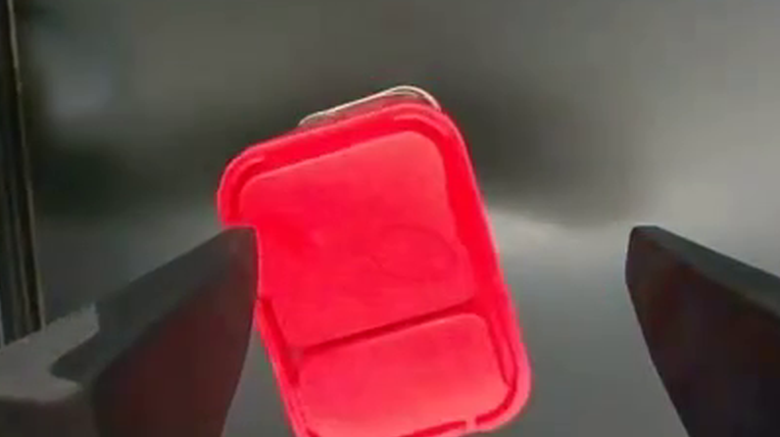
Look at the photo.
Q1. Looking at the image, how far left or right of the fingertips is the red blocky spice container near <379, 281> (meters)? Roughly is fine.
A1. 0.01 m to the left

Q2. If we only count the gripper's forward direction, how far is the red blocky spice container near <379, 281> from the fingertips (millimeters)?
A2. 7 mm

